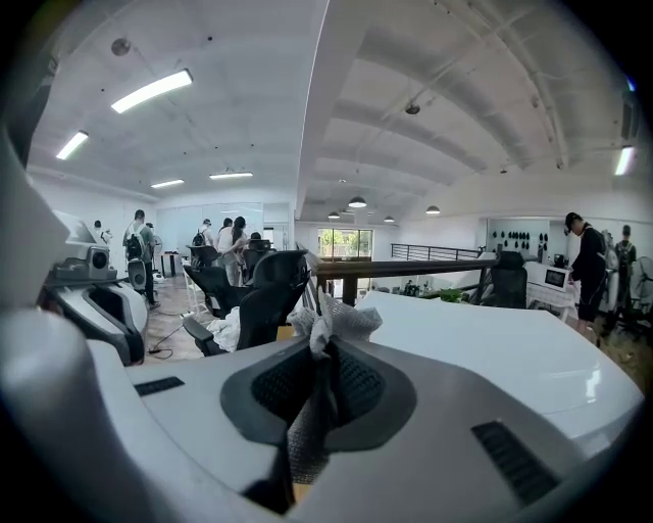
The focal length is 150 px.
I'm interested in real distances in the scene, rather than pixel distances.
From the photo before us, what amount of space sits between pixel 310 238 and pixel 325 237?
2.273 feet

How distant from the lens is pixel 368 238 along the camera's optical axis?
7211 mm

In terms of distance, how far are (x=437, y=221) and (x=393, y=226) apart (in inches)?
85.54

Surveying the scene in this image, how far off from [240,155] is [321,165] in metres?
2.46

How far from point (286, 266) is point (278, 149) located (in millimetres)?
4376

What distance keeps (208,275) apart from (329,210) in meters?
6.06

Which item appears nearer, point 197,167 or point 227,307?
point 227,307

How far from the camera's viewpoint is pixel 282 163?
168.76 inches

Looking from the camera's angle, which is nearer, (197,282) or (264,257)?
(264,257)

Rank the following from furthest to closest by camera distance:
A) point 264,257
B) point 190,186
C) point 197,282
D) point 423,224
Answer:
point 423,224, point 190,186, point 197,282, point 264,257

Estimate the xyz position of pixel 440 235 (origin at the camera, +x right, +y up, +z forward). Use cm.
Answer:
(473.8, 102.7, 546.9)

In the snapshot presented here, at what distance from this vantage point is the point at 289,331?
0.62 meters

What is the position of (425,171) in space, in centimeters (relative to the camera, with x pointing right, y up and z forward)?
(344.0, 304.7, 429.6)

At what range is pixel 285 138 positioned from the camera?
3.21 m

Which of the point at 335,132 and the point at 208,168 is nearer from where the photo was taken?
the point at 335,132

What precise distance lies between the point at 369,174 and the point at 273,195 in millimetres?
3349

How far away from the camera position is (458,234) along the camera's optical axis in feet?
15.45

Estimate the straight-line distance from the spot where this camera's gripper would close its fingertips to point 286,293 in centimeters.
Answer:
63.8

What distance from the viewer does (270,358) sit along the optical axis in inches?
2.71

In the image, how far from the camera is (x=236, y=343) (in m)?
0.84

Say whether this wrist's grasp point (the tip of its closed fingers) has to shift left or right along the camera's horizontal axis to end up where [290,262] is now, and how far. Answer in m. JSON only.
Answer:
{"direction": "left", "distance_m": 0.149}

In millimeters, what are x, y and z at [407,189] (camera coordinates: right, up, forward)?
(3357, 2886, 5539)

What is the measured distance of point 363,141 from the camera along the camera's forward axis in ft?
10.87

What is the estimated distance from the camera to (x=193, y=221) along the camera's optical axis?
4.26m

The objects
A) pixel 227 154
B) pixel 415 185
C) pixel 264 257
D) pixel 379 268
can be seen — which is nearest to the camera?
pixel 264 257

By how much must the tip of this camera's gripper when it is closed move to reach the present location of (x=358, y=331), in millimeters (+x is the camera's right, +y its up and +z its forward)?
(33, -3, 7)

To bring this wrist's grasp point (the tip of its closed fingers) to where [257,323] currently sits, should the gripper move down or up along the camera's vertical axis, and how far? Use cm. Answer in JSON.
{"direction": "down", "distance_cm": 22.9}
